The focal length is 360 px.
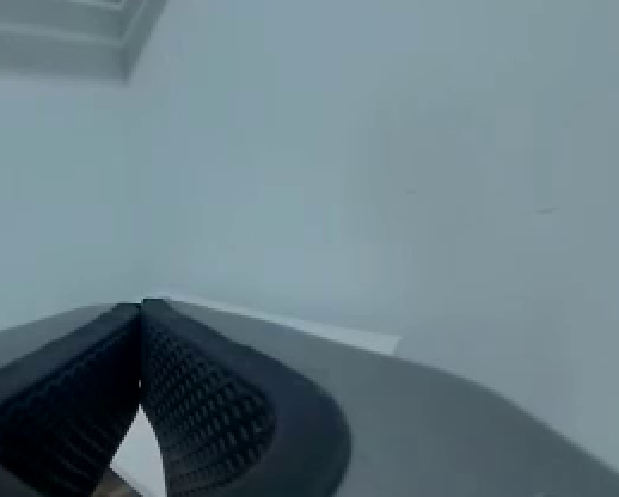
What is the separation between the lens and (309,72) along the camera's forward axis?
905 millimetres

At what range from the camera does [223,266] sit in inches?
47.10

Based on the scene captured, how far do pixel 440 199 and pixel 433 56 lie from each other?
0.312 meters

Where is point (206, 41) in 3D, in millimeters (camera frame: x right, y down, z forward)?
(-292, -654, 1008)

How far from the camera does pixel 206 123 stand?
109.2cm

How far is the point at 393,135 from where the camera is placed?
2.842 feet

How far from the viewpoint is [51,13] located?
88.3cm

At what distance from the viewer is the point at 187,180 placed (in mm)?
1184

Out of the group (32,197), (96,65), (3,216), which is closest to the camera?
(3,216)

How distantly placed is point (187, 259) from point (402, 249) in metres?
0.715

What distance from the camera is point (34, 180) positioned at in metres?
0.939

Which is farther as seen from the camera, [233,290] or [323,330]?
[233,290]

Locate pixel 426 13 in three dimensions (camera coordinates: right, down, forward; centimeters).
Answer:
(30.3, -49.1, 74.8)

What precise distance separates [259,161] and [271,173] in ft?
0.172

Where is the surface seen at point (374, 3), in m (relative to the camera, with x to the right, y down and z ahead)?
(0.198, -0.556, 0.783)

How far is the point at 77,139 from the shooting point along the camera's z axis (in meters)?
1.063

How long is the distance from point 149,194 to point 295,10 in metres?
0.856

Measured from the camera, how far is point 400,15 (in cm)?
77.1

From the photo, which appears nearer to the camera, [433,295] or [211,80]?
[433,295]

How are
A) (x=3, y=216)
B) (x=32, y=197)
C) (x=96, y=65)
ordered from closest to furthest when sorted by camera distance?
(x=3, y=216) → (x=32, y=197) → (x=96, y=65)

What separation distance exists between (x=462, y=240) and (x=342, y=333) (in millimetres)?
334

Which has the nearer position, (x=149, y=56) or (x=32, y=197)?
(x=32, y=197)

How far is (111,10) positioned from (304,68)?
0.949 meters
